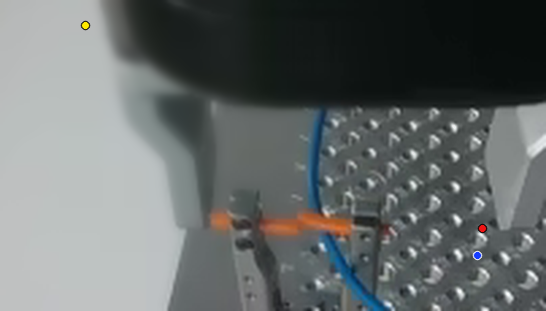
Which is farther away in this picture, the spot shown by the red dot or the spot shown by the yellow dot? spot shown by the yellow dot
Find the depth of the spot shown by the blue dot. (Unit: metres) 0.36
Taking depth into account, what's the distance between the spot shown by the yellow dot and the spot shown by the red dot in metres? 1.35
